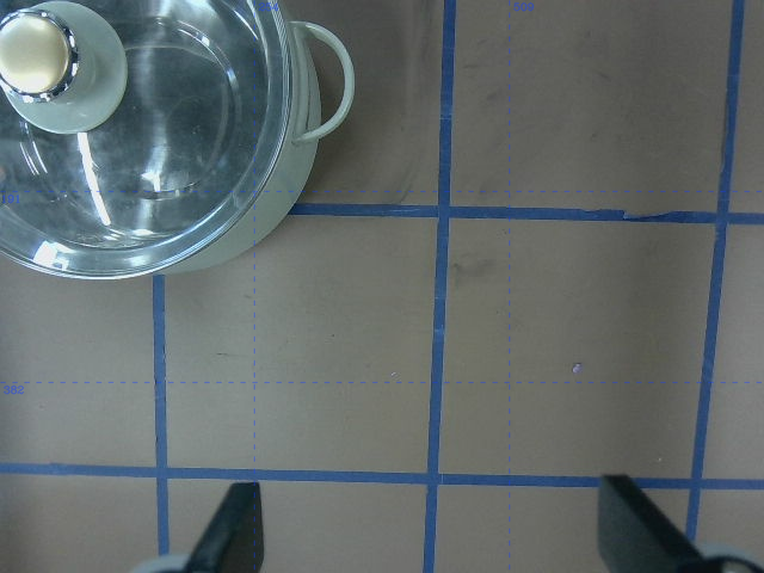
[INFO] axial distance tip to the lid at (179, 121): 22.8 cm
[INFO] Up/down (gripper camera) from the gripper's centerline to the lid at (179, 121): up
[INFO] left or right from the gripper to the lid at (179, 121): left
